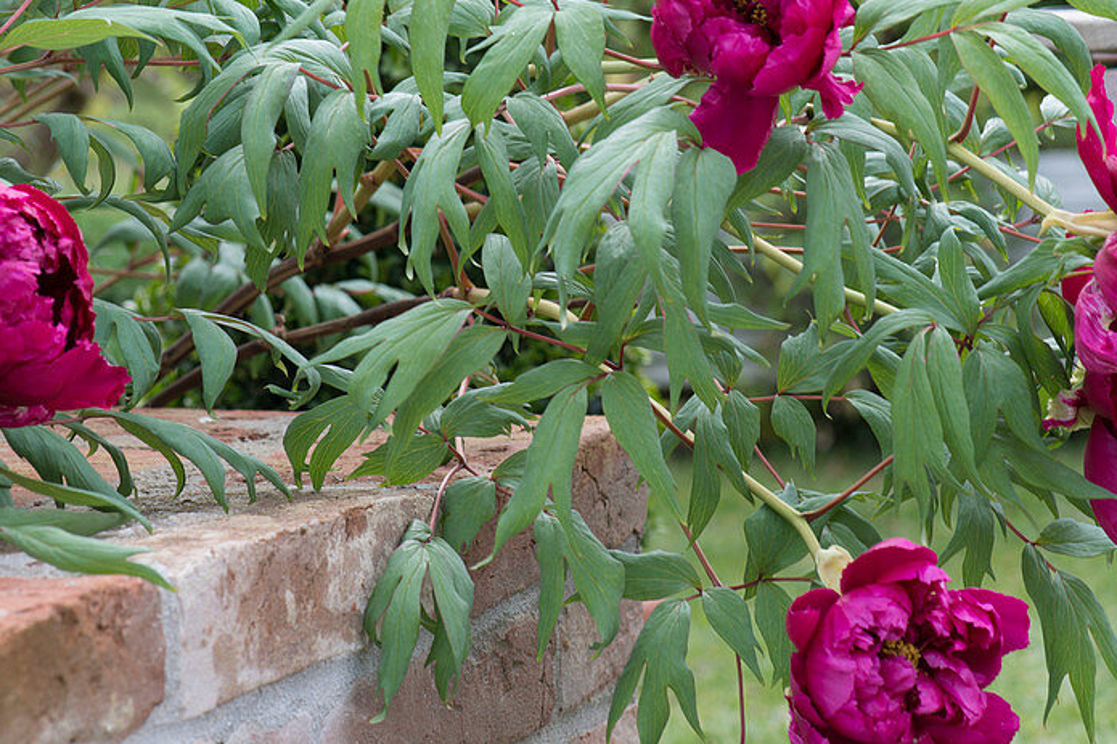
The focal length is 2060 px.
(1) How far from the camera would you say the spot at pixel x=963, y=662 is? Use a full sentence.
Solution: In this image, the depth of the spot at pixel x=963, y=662 is roughly 90.5 cm.
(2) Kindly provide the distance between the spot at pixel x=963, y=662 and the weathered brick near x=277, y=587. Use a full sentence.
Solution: distance from the spot at pixel x=963, y=662 to the weathered brick near x=277, y=587 is roughly 31.0 cm
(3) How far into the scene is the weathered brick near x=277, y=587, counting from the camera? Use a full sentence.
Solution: From the viewpoint of this photo, the weathered brick near x=277, y=587 is 94.7 cm away.
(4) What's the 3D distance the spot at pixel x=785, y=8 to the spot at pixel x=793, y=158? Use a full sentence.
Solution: The spot at pixel x=793, y=158 lies at a distance from the spot at pixel x=785, y=8 of about 7.9 cm.
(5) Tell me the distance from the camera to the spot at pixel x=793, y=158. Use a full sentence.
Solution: The range from the camera to the spot at pixel x=793, y=158 is 88.6 cm.
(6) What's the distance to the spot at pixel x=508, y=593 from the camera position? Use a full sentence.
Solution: The spot at pixel x=508, y=593 has a depth from the camera of 111.8 cm.
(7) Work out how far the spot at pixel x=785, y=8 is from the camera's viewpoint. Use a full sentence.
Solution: The camera depth at the spot at pixel x=785, y=8 is 83.3 cm.
